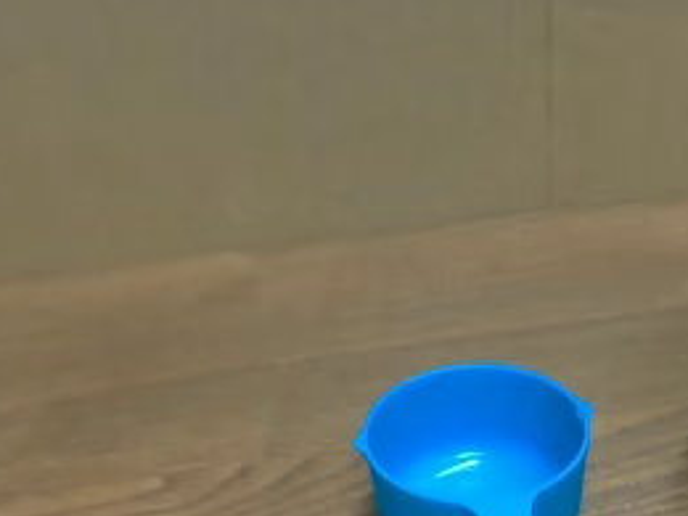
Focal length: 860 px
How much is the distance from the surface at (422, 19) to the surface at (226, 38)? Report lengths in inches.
5.0 inches

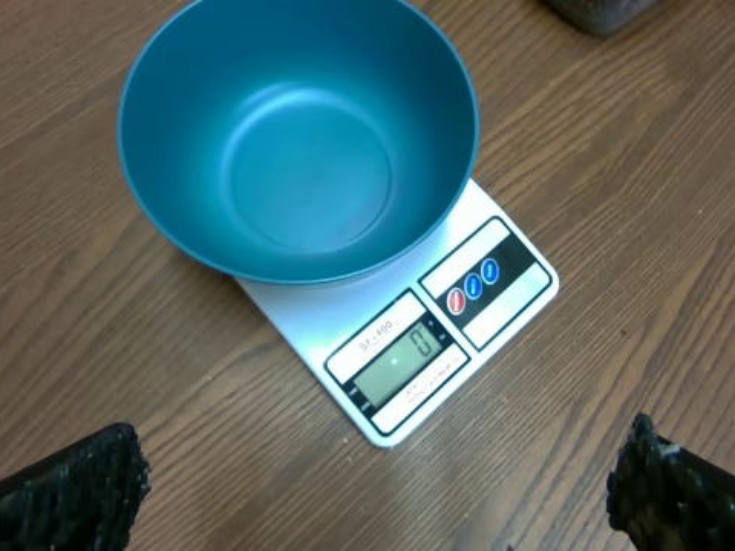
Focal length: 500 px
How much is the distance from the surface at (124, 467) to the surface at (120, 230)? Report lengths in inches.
10.5 inches

